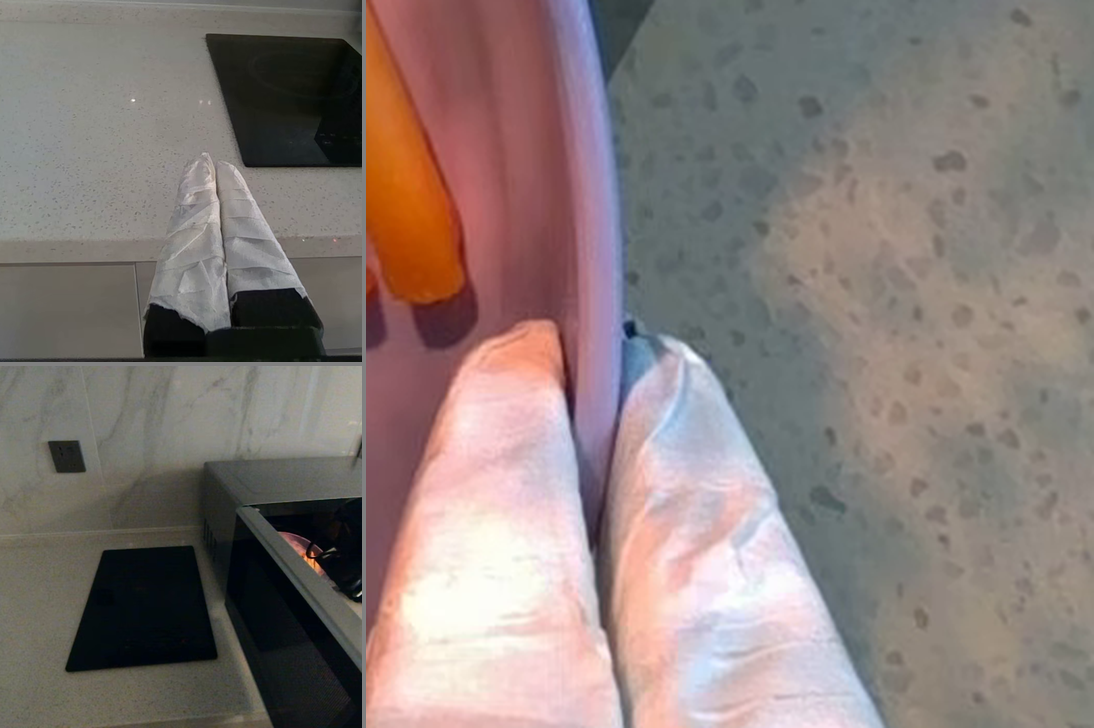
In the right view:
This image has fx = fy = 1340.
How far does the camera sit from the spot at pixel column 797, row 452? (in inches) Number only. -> 8
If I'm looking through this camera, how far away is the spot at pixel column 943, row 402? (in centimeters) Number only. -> 20
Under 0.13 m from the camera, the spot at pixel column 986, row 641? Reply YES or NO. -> NO
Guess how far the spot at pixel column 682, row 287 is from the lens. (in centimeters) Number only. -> 20
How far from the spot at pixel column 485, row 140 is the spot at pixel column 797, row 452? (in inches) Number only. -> 3
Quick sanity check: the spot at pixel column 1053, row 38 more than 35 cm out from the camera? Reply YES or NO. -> NO
